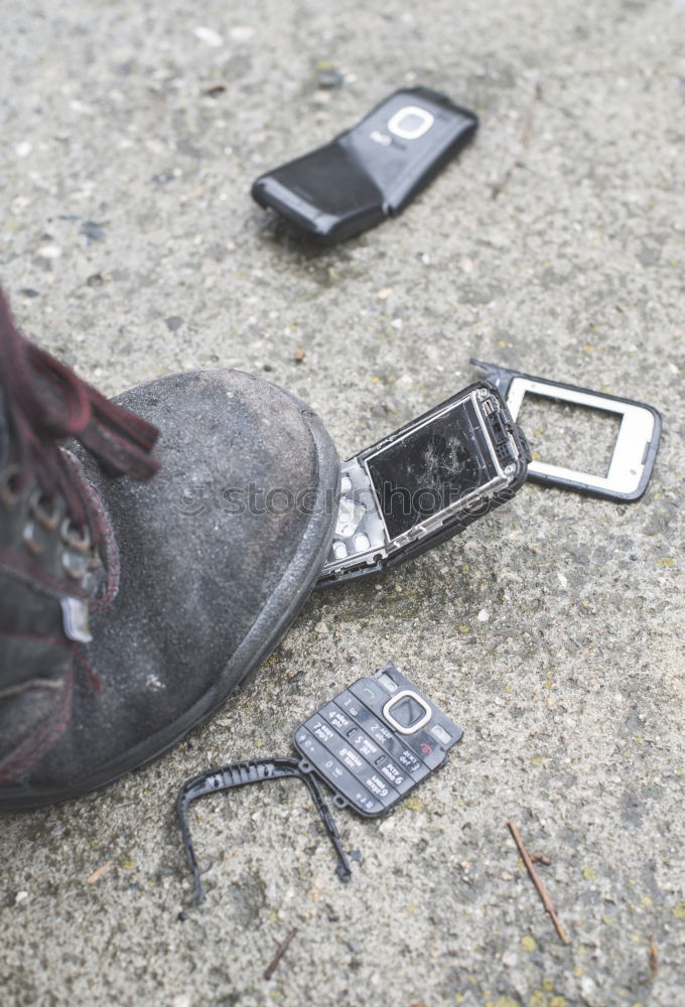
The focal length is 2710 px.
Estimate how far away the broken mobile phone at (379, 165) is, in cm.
119.5
